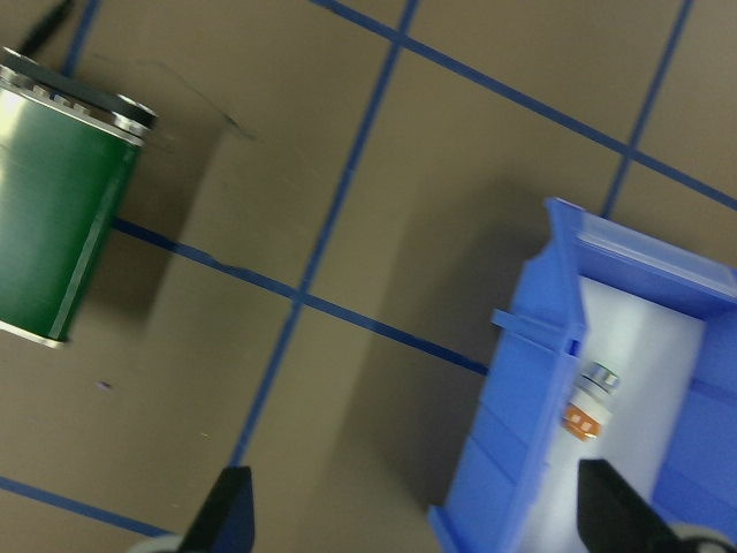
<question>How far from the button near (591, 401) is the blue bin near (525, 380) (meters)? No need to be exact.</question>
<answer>0.10 meters.</answer>
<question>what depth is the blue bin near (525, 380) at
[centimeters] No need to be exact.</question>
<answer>42 centimeters.</answer>
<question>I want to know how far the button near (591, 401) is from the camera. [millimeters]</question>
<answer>474 millimeters.</answer>
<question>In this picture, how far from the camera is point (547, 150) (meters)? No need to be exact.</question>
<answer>0.49 meters.</answer>
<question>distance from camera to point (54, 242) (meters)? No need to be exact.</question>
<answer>0.37 meters.</answer>
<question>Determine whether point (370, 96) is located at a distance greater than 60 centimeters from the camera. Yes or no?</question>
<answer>No.</answer>
